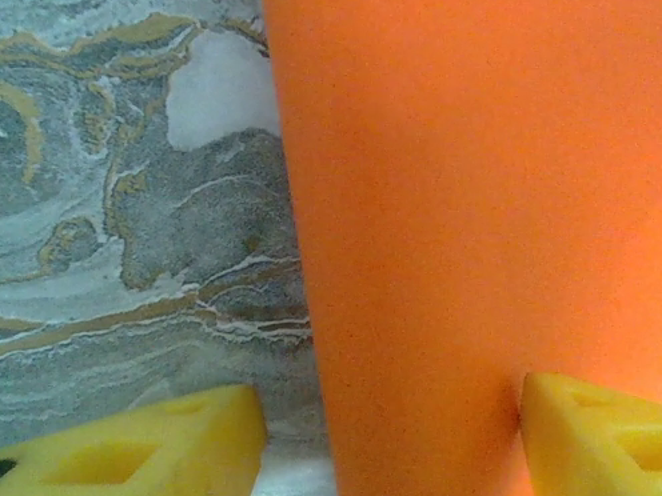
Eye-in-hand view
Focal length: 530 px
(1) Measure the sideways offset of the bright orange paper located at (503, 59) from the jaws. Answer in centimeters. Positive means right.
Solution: 1.9
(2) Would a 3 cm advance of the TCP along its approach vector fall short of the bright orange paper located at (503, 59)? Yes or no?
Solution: No
